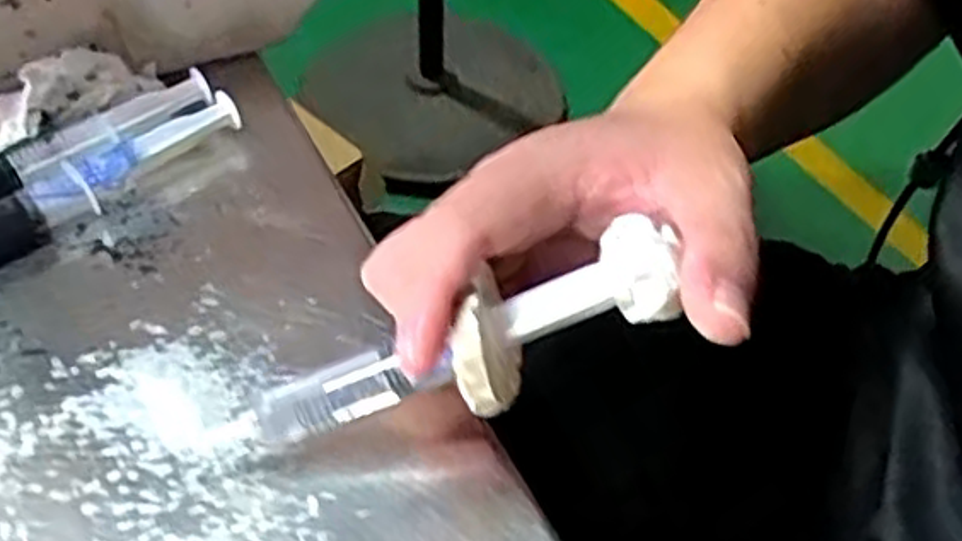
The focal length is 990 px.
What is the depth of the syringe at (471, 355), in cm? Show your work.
Edges: (222, 446), (646, 217)
True size ~ 13.1 cm
Size in the image = sqrt((646 - 222)**2 + (446 - 217)**2) = 482 px
Depth = focal length * true size / size in the image = 990 * 13.1 / 482 = 26.9 cm
